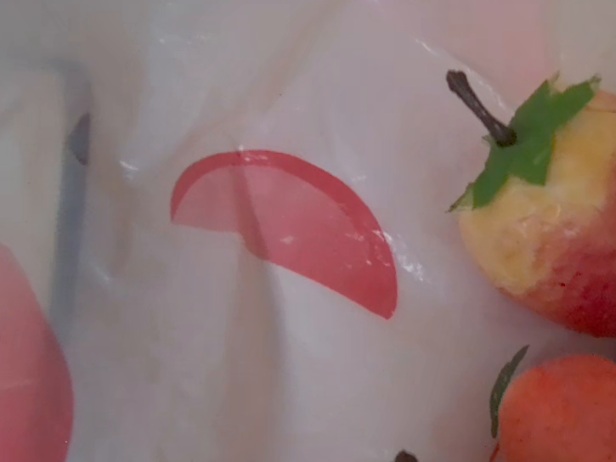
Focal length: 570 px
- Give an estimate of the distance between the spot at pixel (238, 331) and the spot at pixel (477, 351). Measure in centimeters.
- Approximately 6.2 cm.
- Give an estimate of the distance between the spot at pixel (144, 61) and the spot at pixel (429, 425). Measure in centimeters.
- Approximately 11.5 cm.
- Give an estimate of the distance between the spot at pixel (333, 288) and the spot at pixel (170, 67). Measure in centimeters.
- Approximately 6.8 cm.
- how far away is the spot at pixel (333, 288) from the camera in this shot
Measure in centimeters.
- The spot at pixel (333, 288) sits about 15.6 cm away.
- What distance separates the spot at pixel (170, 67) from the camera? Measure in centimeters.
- It's 17.3 cm away.
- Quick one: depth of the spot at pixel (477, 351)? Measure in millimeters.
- Approximately 151 mm.
